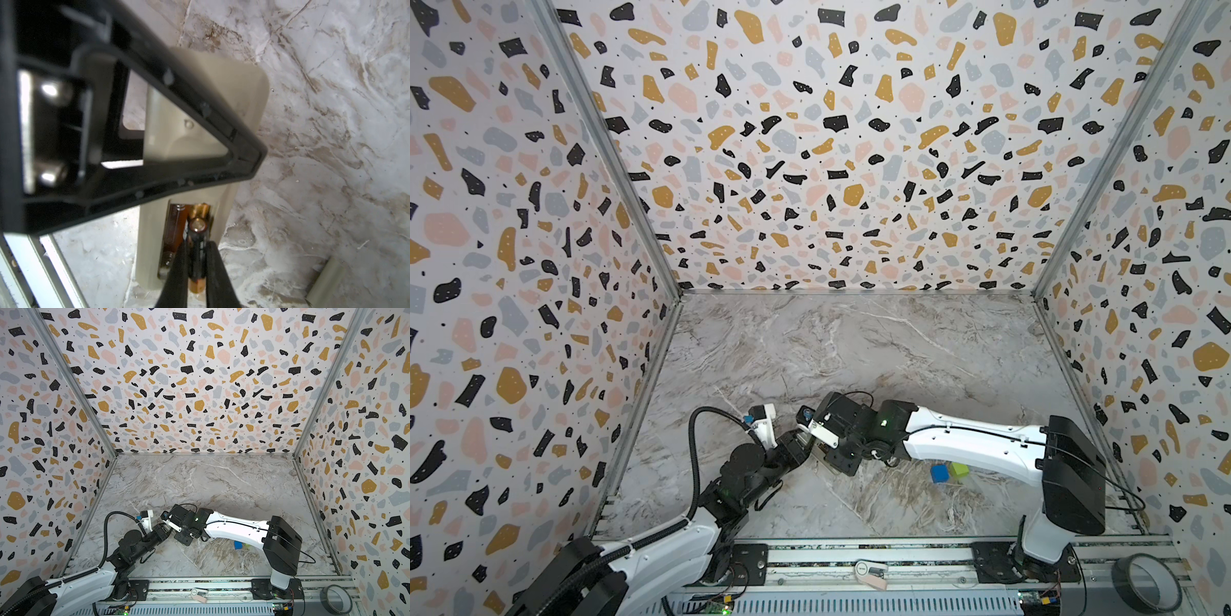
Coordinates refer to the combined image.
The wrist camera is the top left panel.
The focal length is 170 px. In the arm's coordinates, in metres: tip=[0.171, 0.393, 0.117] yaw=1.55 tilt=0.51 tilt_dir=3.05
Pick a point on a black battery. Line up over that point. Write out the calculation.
Black battery: at (198, 240)
Spot straight below the gripper: (195, 251)
Offset right in the image ≈ 0.002 m
Offset up in the image ≈ 0.011 m
Image right, in the arm's axes = (cos(yaw), sin(yaw)) = (cos(1.55), sin(1.55)) = (0.021, 1.000)
Image up, in the arm's axes = (-sin(yaw), cos(yaw)) = (-1.000, 0.021)
Move = offset right · image right + offset up · image up = 0.002 · (0.021, 1.000) + 0.011 · (-1.000, 0.021) = (-0.011, 0.002) m
New position = tip + move = (0.171, 0.393) + (-0.011, 0.002) = (0.160, 0.395) m
Length of the move = √((-0.011)² + 0.002²) = 0.011 m
Lined up before the move (within 0.02 m)? 0.011 < 0.02, so yes
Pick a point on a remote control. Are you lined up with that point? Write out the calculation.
Remote control: at (237, 88)
Spot straight below the gripper: (195, 251)
Offset right in the image ≈ 0.015 m
Offset up in the image ≈ 0.071 m
Image right, in the arm's axes = (cos(yaw), sin(yaw)) = (cos(1.55), sin(1.55)) = (0.021, 1.000)
Image up, in the arm's axes = (-sin(yaw), cos(yaw)) = (-1.000, 0.021)
Move = offset right · image right + offset up · image up = 0.015 · (0.021, 1.000) + 0.071 · (-1.000, 0.021) = (-0.071, 0.016) m
New position = tip + move = (0.171, 0.393) + (-0.071, 0.016) = (0.100, 0.409) m
Length of the move = √((-0.071)² + 0.016²) = 0.073 m
Lined up (within 0.02 m)? 0.073 ≥ 0.02, so no
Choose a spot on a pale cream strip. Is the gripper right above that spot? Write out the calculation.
Pale cream strip: at (328, 277)
Spot straight below the gripper: (195, 251)
Offset right in the image ≈ 0.157 m
Offset up in the image ≈ -0.081 m
Image right, in the arm's axes = (cos(yaw), sin(yaw)) = (cos(1.55), sin(1.55)) = (0.021, 1.000)
Image up, in the arm's axes = (-sin(yaw), cos(yaw)) = (-1.000, 0.021)
Move = offset right · image right + offset up · image up = 0.157 · (0.021, 1.000) + (-0.081) · (-1.000, 0.021) = (0.084, 0.155) m
New position = tip + move = (0.171, 0.393) + (0.084, 0.155) = (0.255, 0.548) m
Length of the move = √(0.084² + 0.155²) = 0.176 m
Lined up (within 0.02 m)? 0.176 ≥ 0.02, so no
